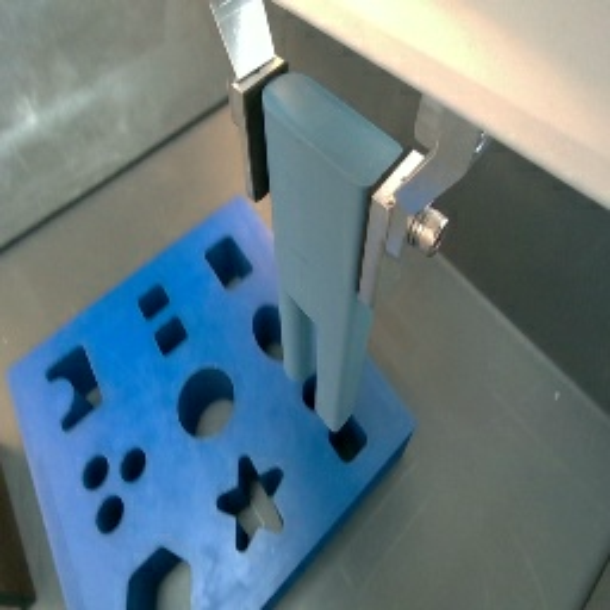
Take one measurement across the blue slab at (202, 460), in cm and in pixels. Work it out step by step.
True span ≈ 23.0 cm
Edge pixels: (88, 311), (292, 578)
Span in the image = sqrt((292 - 88)^2 + (578 - 311)^2) = 336 px
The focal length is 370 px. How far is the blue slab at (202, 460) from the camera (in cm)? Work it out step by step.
Depth = focal length * true span / span in the image = 370 * 23.0 / 336 = 25.3 cm
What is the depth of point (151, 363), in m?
0.291
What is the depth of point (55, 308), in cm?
38.0
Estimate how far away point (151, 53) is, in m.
0.471
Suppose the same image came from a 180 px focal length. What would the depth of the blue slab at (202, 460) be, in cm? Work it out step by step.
Depth = focal length * true span / span in the image = 180 * 23.0 / 336 = 12.3 cm
